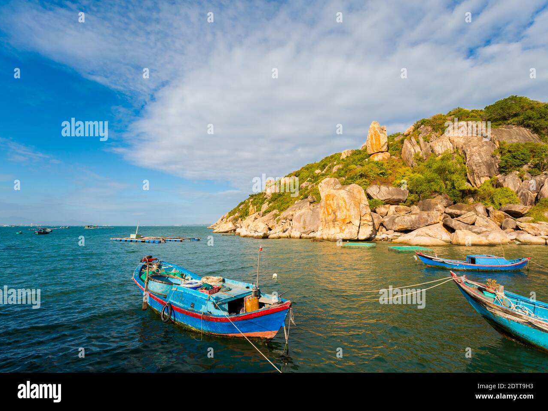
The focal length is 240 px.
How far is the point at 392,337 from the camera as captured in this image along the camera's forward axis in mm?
11392

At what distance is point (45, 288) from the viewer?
20.1m

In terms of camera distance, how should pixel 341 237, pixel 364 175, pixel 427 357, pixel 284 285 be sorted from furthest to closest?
pixel 364 175 > pixel 341 237 > pixel 284 285 > pixel 427 357

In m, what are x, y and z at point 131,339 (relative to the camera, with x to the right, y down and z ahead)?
(-7.04, 6.63, 11.94)

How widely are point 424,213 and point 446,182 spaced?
1238cm

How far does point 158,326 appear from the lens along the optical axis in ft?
43.7

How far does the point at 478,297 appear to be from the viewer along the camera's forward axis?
439 inches

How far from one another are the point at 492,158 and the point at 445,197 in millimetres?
14105

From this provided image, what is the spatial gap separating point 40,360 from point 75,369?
2.13 metres

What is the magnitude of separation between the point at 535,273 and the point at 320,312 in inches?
905

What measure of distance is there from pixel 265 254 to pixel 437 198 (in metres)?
40.5

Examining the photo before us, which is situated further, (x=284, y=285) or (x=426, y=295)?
(x=284, y=285)

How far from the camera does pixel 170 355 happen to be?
10.5 metres

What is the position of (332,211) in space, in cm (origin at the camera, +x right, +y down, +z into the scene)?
(1331, 135, 5409)

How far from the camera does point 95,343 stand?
455 inches

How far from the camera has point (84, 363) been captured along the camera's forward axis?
9.93 meters

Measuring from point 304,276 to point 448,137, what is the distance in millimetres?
62211

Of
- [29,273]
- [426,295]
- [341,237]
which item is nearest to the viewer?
[426,295]

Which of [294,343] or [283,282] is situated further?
[283,282]

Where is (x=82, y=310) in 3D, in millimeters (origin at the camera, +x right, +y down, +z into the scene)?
(-12239, 6730, 15475)

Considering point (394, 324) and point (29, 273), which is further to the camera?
point (29, 273)

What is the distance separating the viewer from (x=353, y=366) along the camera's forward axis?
9.26 metres

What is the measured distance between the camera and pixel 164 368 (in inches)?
377
